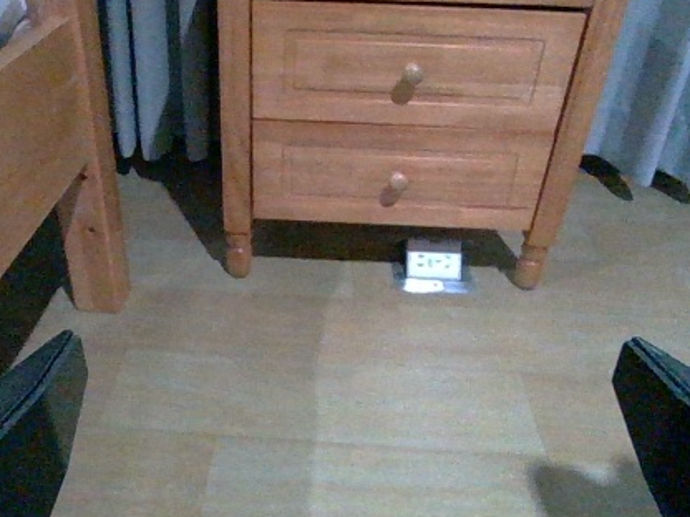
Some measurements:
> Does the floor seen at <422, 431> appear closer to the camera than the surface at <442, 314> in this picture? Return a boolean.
True
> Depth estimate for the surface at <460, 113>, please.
31.2in.
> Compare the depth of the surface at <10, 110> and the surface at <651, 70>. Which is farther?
The surface at <651, 70>.
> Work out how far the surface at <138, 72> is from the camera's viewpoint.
42.1in.
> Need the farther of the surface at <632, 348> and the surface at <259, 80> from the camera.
The surface at <259, 80>.
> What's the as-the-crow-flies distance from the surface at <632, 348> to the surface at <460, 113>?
28.4in.
